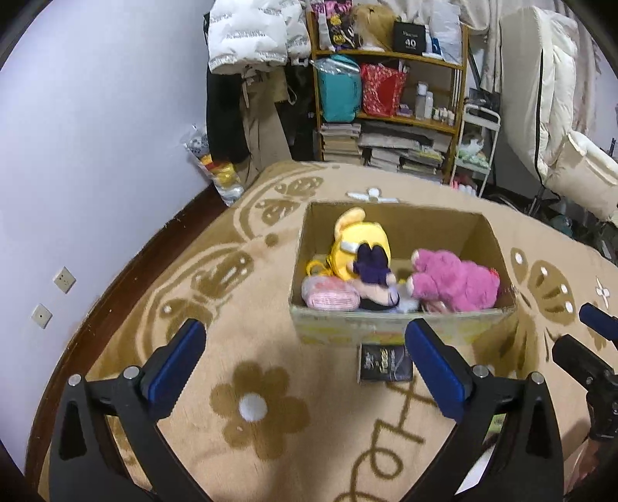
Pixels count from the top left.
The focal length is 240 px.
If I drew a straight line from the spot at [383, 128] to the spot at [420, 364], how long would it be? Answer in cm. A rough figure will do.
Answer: about 118 cm
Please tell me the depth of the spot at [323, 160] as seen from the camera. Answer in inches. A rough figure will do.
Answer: about 47 in
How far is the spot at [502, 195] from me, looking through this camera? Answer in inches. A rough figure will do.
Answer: about 41 in
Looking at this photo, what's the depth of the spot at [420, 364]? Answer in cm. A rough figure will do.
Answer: about 9 cm
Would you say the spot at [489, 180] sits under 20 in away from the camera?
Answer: nope
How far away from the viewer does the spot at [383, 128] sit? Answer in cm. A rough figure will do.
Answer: about 101 cm
